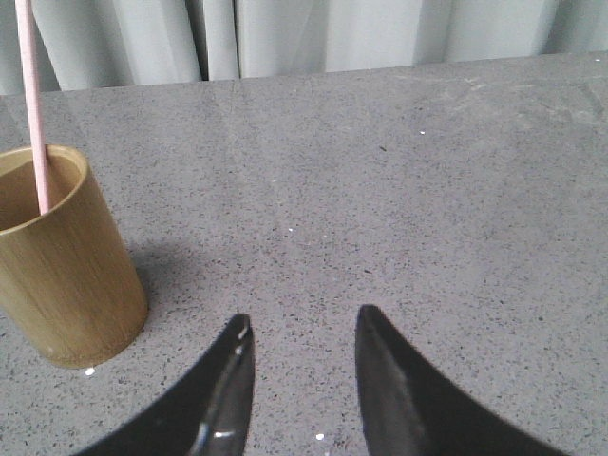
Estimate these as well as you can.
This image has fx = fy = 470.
Operator: Any idea how far the surface at column 21, row 296 is from the surface at column 272, row 25?
Robot: 45 cm.
Operator: Which is closer: the surface at column 468, row 87, the surface at column 89, row 348?
Robot: The surface at column 89, row 348.
Operator: camera to the surface at column 61, row 326 distance pls
Robot: 28 cm.
Operator: Could you estimate how far the surface at column 21, row 296 is from the camera?
Robot: 26 cm.
Operator: Depth estimate for the surface at column 293, row 207, please.
Robot: 43 cm.
Operator: What's the z-distance of the surface at column 272, row 25 from the camera?
Robot: 59 cm.
Operator: Tell me the distance from the viewpoint to the surface at column 72, row 273.
Robot: 26 cm.
